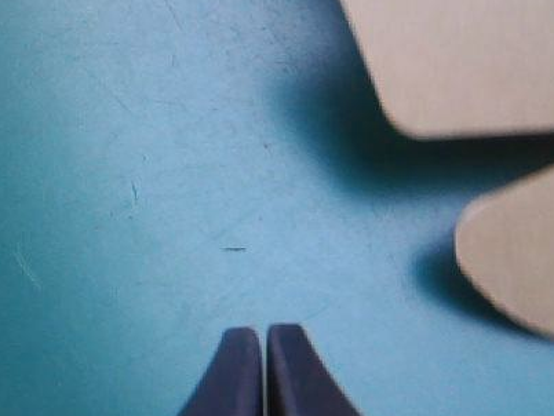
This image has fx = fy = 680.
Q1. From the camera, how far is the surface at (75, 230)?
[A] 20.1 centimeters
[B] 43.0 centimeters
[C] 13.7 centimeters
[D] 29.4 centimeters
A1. D

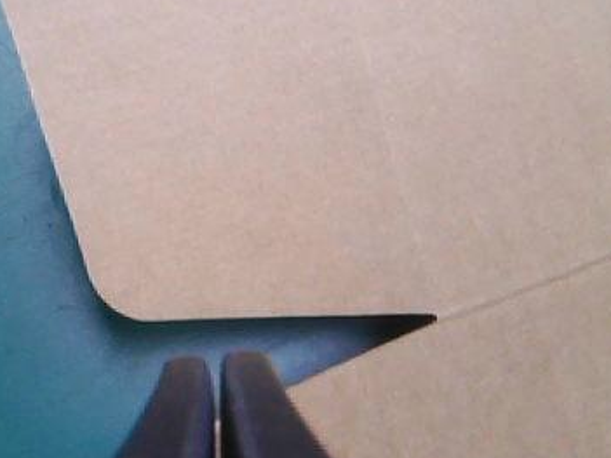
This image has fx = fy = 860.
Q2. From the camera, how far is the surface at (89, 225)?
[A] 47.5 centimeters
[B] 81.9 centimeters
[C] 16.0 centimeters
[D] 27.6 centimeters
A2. D

